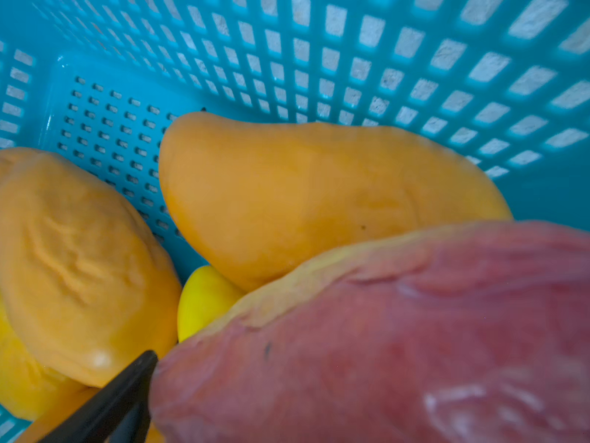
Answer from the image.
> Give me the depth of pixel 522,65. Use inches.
2.7
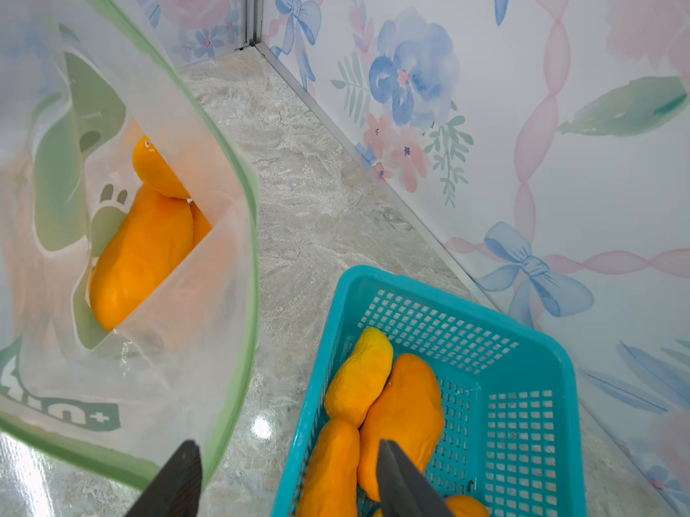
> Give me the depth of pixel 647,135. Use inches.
14.2
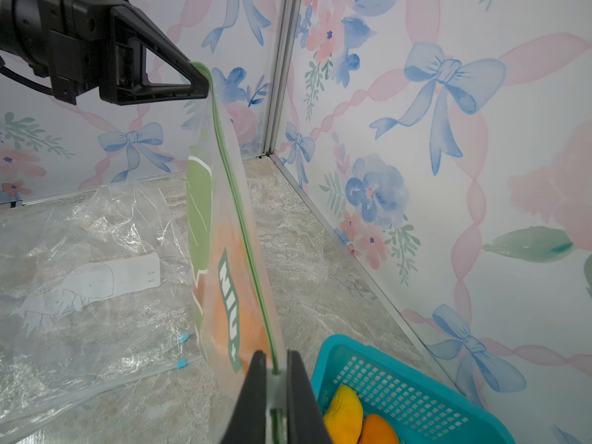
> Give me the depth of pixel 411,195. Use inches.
18.6
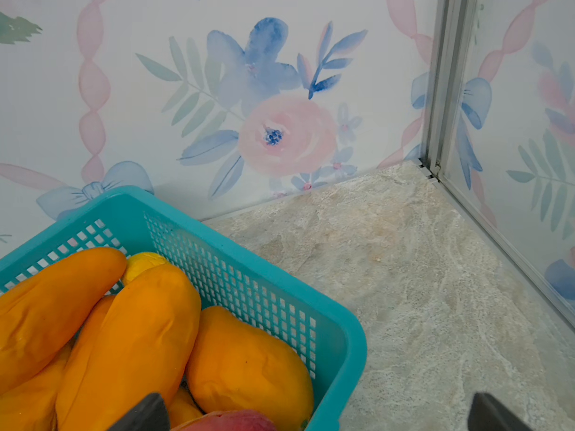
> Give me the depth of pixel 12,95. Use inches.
15.4
